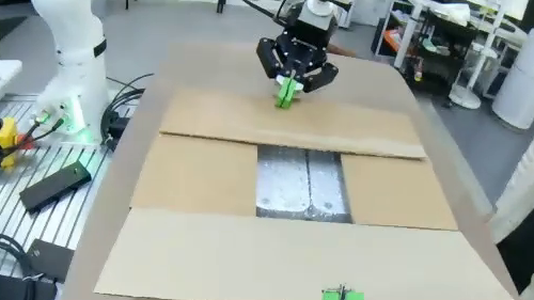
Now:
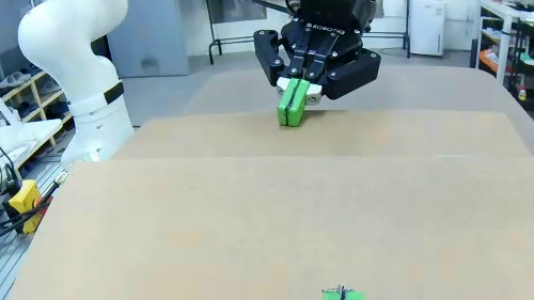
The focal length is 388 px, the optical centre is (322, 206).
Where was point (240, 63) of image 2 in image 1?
[156, 12]
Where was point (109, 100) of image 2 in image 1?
[96, 55]
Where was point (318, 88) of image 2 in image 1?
[301, 86]
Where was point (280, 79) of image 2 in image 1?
[278, 76]
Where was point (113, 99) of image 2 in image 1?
[99, 54]
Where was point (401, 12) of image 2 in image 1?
out of view
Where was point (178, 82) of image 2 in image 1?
hidden
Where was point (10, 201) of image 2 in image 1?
out of view
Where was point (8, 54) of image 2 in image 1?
out of view
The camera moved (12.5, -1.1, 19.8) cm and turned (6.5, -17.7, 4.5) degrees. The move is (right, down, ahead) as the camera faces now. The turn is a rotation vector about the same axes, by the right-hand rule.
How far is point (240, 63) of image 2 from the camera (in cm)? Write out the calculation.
Same point in image 1: (156, 12)
Lens distortion: too large to triangulate
Depth by eye ≈ 363.4 cm
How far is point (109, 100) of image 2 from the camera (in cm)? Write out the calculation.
Same point in image 1: (96, 55)
Lens distortion: too large to triangulate
Depth by eye ≈ 61.2 cm
